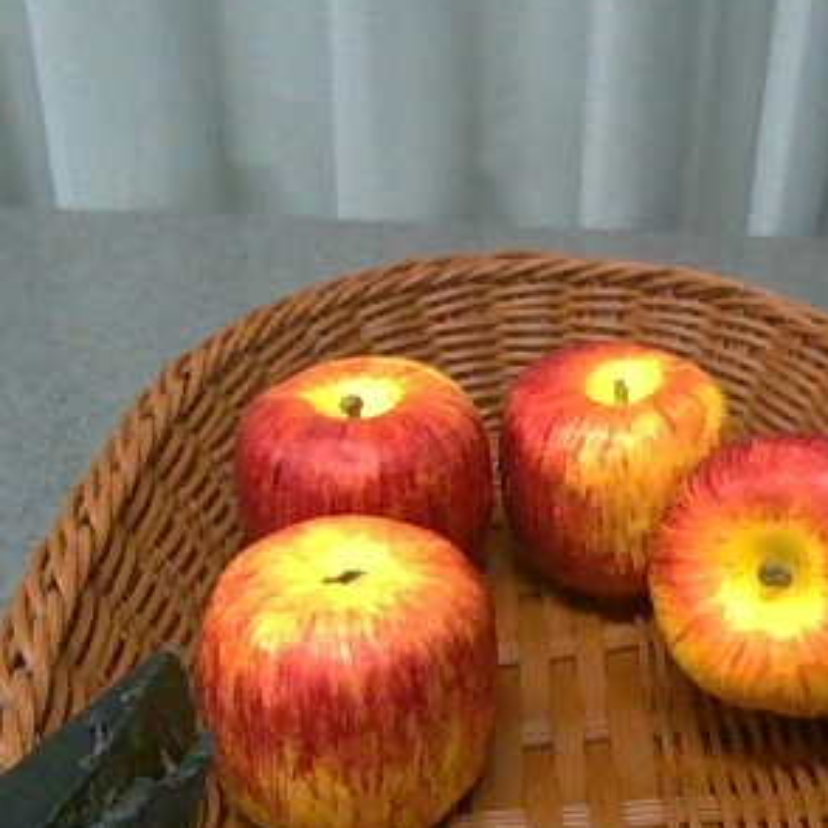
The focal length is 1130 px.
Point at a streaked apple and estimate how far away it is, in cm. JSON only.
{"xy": [801, 559], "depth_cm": 25.9}
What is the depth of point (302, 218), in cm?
66.2
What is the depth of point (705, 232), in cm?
69.1
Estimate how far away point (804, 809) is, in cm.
27.1
